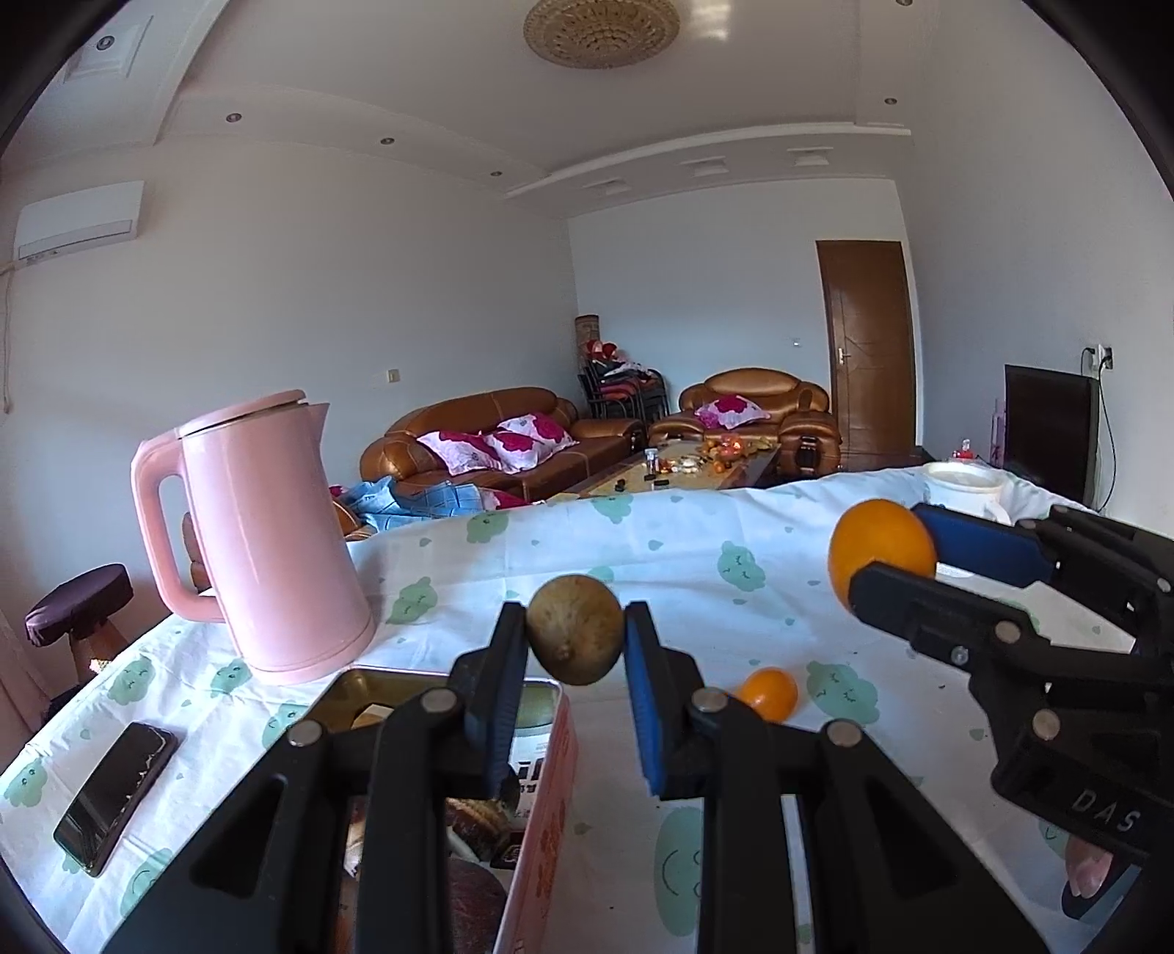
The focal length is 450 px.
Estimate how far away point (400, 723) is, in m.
0.069
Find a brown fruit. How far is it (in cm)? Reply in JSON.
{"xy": [574, 639], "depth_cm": 10.4}
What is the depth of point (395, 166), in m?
2.427
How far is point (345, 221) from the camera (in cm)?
221.9
